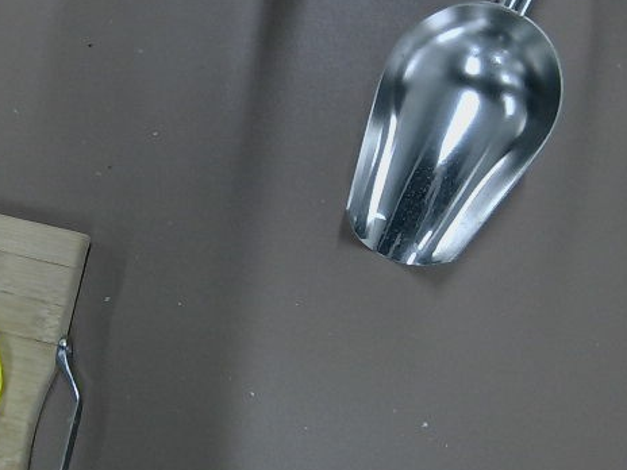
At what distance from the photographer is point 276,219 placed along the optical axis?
1.229 feet

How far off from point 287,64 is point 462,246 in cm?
15.1

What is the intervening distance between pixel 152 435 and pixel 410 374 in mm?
156

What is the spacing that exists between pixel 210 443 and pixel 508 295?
19.7 cm

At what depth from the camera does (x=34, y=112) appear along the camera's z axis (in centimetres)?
37.3

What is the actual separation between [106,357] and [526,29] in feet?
0.98

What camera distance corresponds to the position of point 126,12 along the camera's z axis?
1.245 ft

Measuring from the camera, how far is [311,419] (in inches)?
14.46

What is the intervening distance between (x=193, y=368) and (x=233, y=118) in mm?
152

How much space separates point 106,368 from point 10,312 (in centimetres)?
6.3

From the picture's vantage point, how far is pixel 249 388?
367 millimetres

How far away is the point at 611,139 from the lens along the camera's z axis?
0.39 metres

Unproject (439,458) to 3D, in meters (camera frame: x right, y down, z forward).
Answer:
(0.074, 0.131, 0.369)

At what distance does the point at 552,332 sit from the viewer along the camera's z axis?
0.38m

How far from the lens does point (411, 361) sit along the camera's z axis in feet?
1.22

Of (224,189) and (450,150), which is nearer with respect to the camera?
(450,150)

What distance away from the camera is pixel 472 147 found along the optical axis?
1.152 ft

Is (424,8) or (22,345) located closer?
(22,345)

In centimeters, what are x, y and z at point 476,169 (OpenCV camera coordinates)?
(9.0, -3.6, 35.1)

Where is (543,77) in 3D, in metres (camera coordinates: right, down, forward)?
(0.124, -0.085, 0.343)
